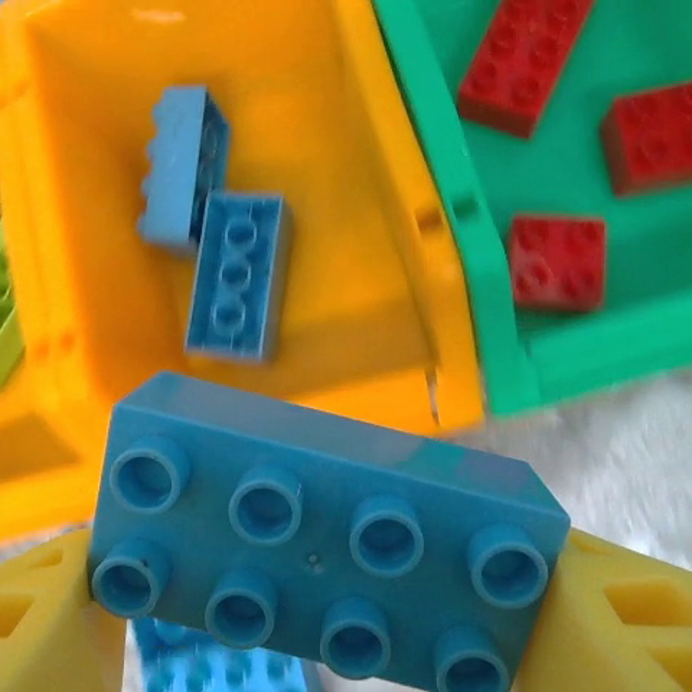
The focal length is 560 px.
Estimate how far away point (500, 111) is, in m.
0.212
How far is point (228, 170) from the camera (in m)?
0.248
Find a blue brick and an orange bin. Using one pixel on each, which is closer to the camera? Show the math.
Blue brick: at (365, 548), depth ≈ 7.3 cm
Orange bin: at (38, 94), depth ≈ 18.5 cm
Depths: 7.3 < 18.5
Closer: blue brick
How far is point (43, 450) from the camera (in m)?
0.252
